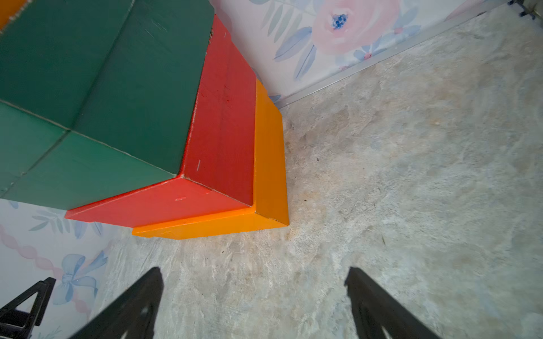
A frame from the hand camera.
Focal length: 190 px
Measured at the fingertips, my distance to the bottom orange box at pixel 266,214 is 19 cm.
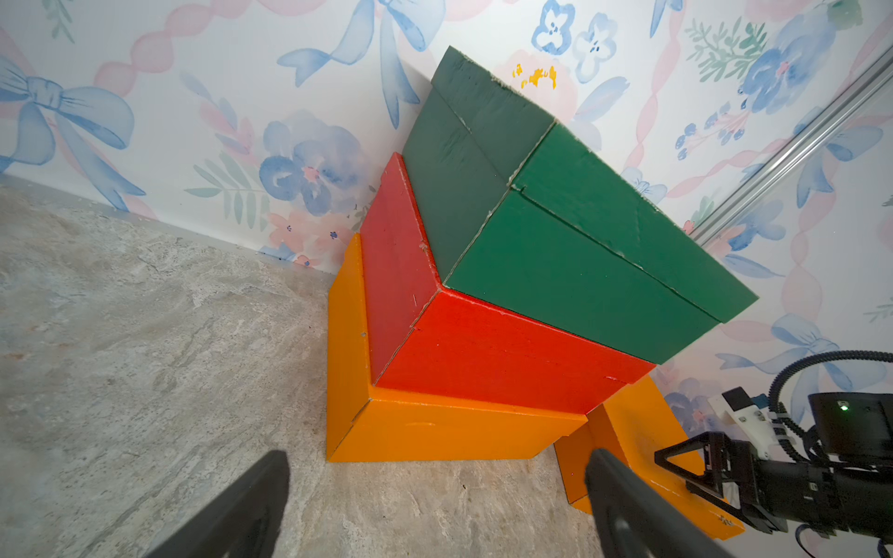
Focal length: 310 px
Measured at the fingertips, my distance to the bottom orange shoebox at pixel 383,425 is 23 cm.
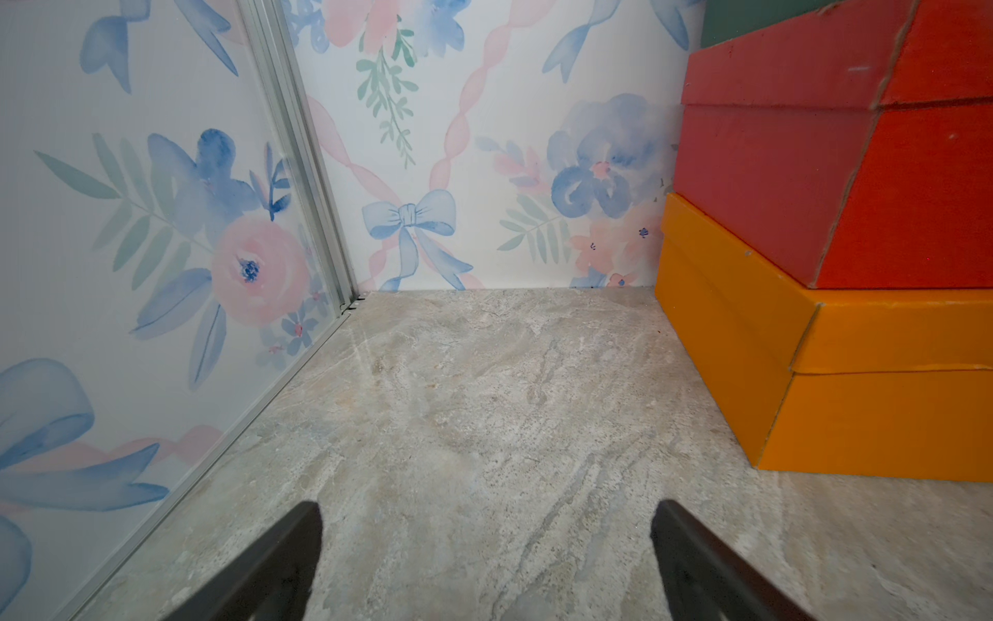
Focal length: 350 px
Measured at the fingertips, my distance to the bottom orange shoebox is 21 cm.
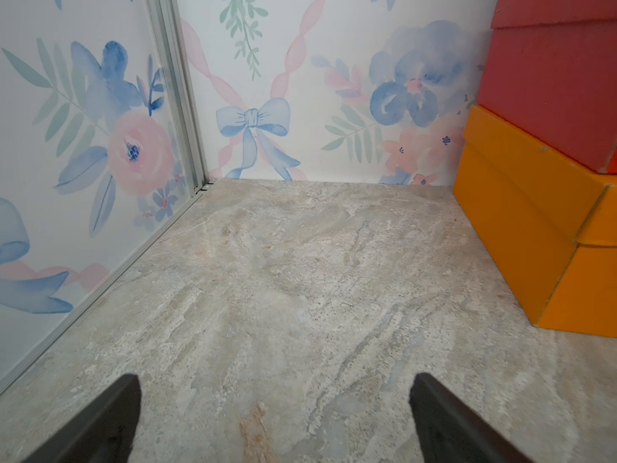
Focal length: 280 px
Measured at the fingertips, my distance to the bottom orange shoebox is 22 cm.
